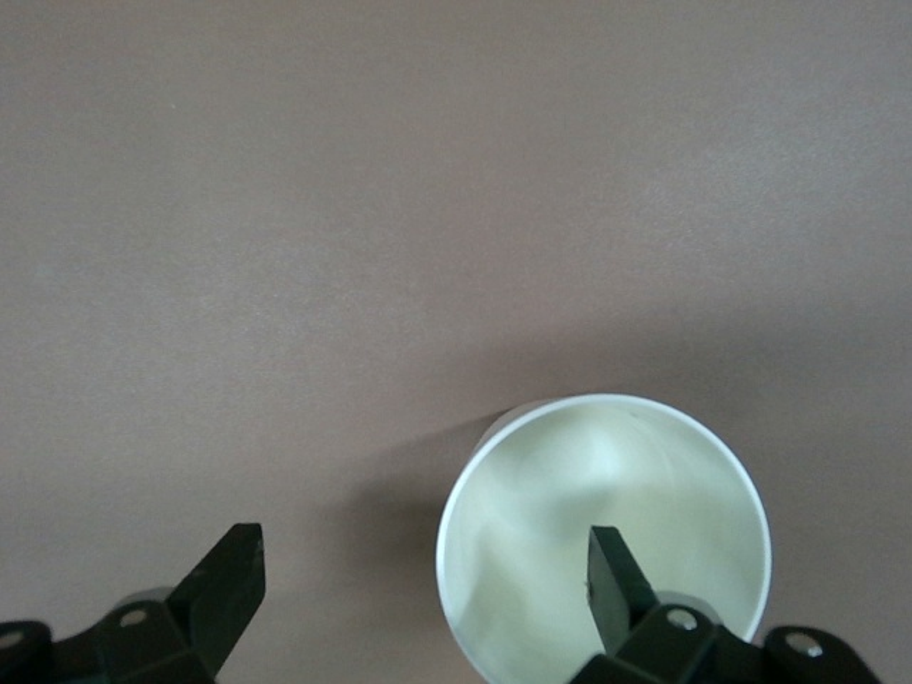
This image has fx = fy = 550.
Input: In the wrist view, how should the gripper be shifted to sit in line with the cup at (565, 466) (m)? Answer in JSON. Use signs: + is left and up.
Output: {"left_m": -0.050, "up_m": 0.014}
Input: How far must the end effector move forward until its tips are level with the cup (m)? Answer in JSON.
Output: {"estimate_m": 0.045}
